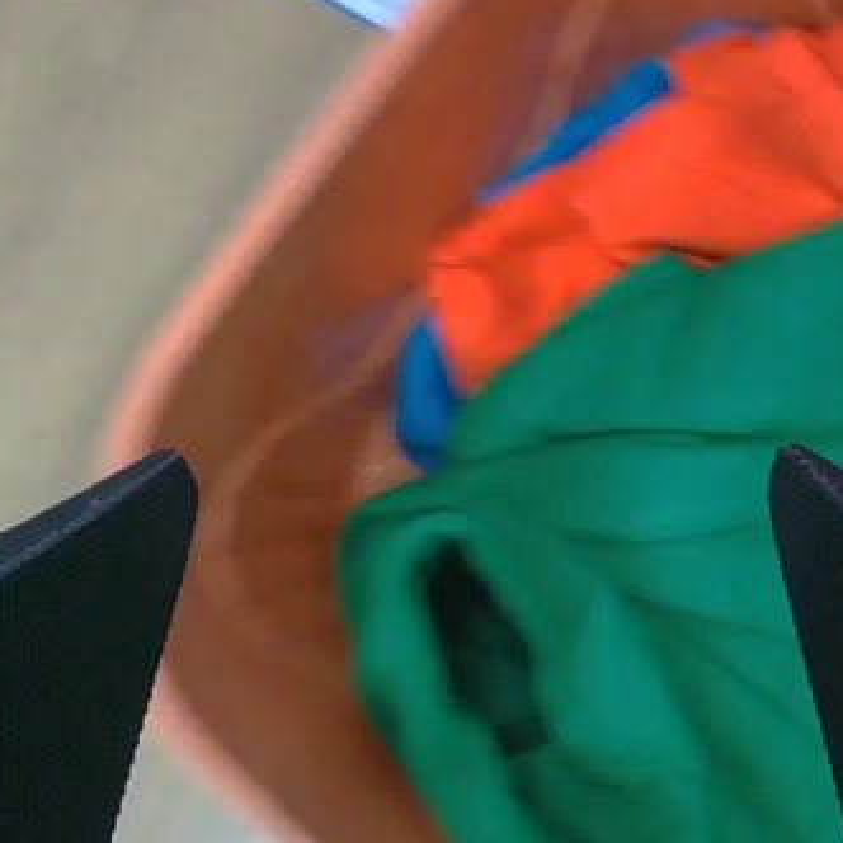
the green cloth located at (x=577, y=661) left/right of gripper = right
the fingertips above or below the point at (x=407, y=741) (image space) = above
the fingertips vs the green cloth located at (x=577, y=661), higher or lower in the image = higher
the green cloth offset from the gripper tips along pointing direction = 25 mm
